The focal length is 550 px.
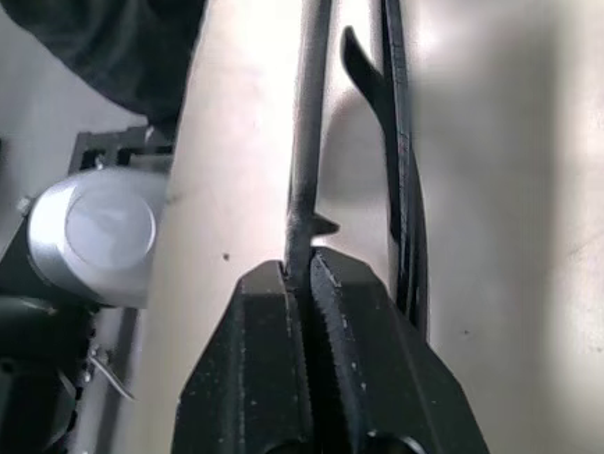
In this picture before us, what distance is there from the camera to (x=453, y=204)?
0.133m

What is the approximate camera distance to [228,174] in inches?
6.54

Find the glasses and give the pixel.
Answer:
(312, 103)

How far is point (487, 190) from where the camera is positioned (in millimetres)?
132

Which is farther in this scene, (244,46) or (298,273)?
(244,46)

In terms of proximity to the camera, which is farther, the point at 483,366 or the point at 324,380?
the point at 483,366

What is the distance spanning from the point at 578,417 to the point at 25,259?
312 mm

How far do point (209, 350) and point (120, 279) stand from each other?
25.8cm

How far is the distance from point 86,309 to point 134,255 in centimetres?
4.3

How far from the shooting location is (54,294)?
31.2cm

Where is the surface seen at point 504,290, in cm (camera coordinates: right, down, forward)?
(4.3, 1.4, 12.2)

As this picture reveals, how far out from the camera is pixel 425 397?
63 mm

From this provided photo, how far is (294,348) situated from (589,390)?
0.073 meters

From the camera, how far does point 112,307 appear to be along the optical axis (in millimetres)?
315

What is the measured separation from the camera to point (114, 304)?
0.312 metres

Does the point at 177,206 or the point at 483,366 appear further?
the point at 177,206

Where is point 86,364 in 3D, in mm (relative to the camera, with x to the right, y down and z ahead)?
(-121, 78, 299)

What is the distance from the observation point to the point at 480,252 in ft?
0.415
